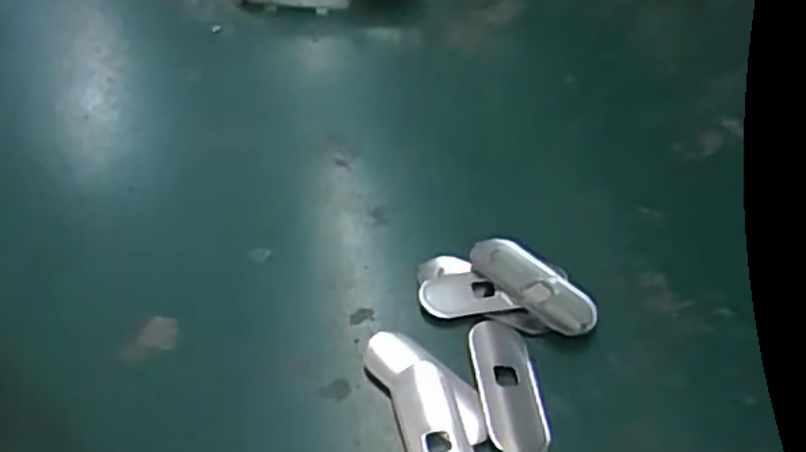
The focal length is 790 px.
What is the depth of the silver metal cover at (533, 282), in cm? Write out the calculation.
Edge pixels: (478, 242), (592, 331)
True size ≈ 5.0 cm
Size in pixels = √((592 - 478)² + (331 - 242)²) = 145 px
Distance from the camera = focal length · true size / size in pixels = 790 · 5.0 / 145 = 27.2 cm
